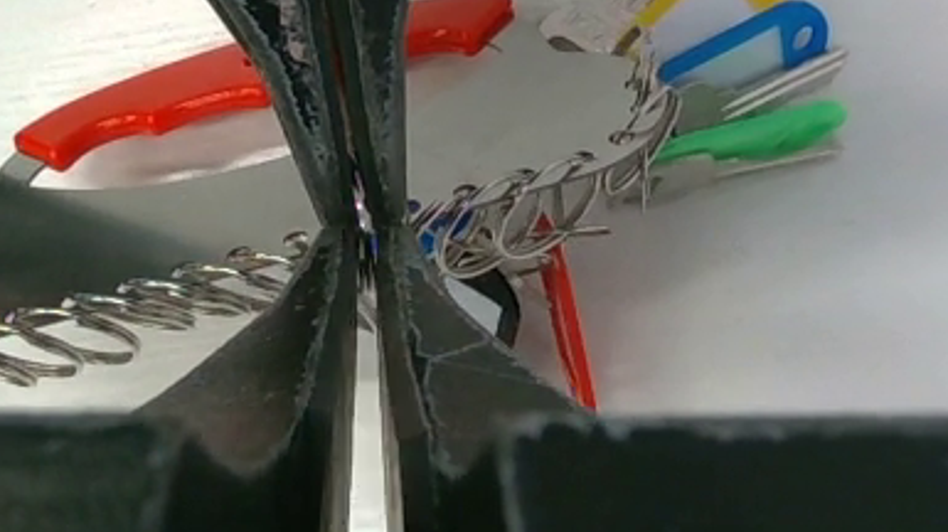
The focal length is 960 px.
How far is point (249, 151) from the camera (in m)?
0.232
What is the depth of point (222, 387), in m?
0.084
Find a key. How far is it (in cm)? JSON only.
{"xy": [705, 104], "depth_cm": 21.7}
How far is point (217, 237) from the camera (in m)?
0.226
